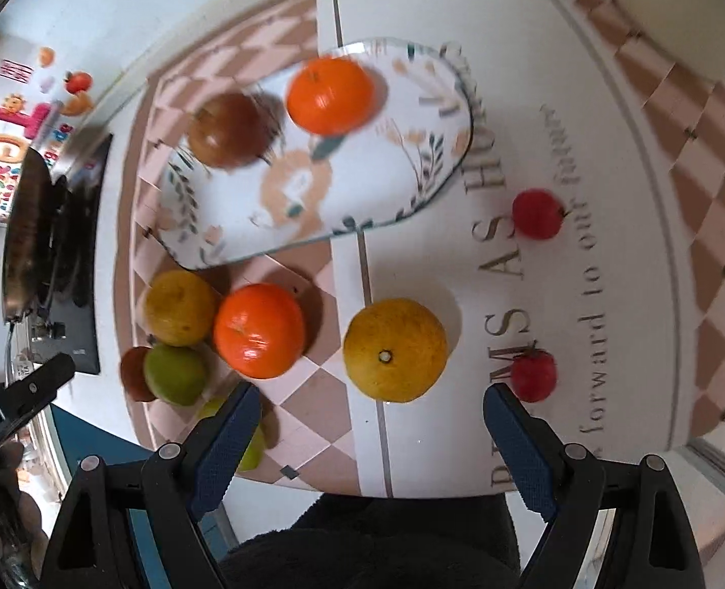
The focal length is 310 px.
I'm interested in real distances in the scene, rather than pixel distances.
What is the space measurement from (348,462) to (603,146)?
0.989 ft

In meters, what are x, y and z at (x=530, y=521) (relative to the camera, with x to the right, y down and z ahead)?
(0.629, 0.855, 0.827)

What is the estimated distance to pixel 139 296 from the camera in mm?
295

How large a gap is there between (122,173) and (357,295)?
1.320 ft

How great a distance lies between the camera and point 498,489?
175 mm

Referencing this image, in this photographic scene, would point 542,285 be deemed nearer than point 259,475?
Yes

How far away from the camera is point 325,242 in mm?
221

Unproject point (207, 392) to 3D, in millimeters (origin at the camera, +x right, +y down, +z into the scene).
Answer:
(-144, 89, 255)

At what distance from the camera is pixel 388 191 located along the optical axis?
0.641 feet

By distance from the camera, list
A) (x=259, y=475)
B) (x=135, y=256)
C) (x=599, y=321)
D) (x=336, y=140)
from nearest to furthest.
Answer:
(x=599, y=321)
(x=336, y=140)
(x=259, y=475)
(x=135, y=256)

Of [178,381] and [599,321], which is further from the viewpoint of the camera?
[178,381]

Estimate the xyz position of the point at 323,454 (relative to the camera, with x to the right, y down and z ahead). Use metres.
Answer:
(-0.031, 0.122, 0.217)

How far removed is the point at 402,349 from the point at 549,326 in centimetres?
10.1

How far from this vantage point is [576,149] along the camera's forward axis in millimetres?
165

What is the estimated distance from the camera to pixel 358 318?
167mm

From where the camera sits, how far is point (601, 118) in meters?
0.156

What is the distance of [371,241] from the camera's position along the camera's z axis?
21.0 cm

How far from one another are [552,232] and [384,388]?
0.426ft

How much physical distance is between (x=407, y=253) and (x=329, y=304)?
2.54 inches

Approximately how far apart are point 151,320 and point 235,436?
0.548ft

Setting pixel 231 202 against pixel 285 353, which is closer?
pixel 285 353

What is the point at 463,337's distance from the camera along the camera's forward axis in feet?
0.619

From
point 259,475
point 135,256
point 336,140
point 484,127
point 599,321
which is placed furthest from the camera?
point 135,256
